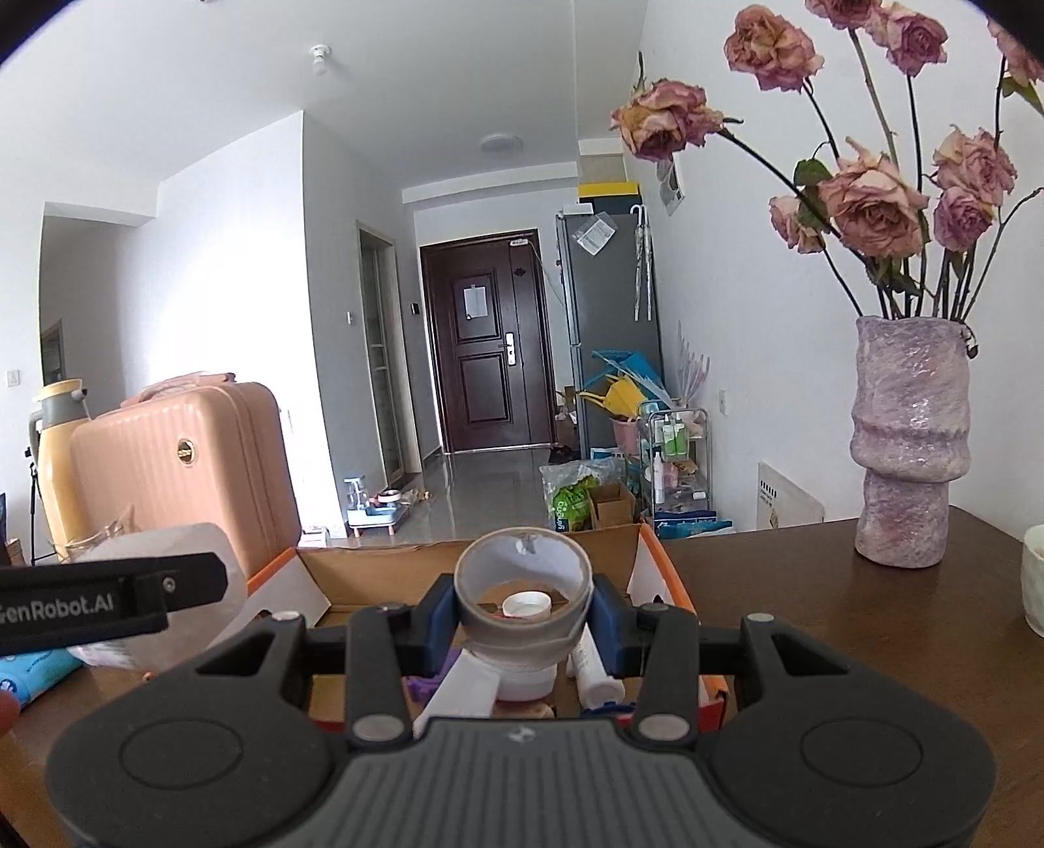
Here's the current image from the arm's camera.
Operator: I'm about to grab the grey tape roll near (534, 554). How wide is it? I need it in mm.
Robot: roughly 36 millimetres
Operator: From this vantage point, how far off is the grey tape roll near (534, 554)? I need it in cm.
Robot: I'd say 15.1 centimetres.
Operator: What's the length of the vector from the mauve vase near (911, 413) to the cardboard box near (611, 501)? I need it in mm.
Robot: Somewhere around 1863 millimetres.
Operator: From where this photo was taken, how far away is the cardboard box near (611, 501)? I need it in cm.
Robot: Estimated at 218.0 centimetres.
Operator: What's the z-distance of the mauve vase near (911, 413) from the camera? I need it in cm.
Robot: It's roughly 32.7 centimetres from the lens.
